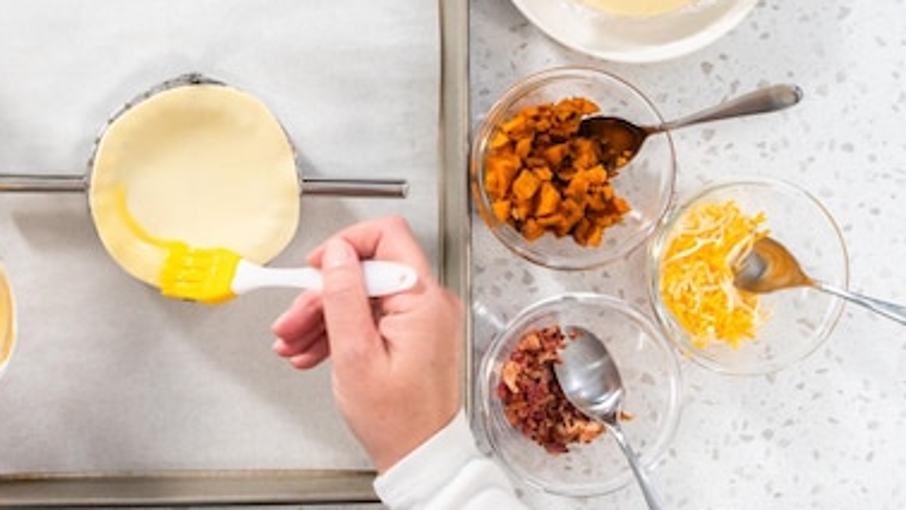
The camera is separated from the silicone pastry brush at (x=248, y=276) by 114 cm.
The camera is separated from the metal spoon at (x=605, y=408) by 119 cm.
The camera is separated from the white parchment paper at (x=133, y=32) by 119 cm.
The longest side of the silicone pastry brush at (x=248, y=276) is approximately 14 cm.
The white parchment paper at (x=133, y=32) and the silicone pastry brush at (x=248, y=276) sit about 16 cm from each other.
